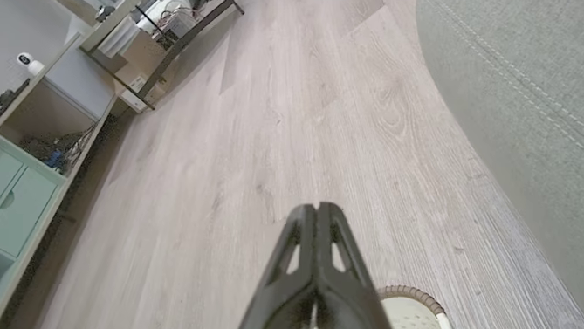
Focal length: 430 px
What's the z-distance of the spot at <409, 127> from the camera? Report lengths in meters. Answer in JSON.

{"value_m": 0.85}

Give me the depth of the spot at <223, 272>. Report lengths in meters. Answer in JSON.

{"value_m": 1.00}

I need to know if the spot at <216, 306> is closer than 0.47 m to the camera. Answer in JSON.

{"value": false}

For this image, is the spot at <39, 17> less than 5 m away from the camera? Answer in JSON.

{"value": true}

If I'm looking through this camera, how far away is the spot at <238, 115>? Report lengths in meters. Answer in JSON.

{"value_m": 1.51}

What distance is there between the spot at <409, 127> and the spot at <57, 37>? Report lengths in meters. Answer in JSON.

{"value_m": 2.66}

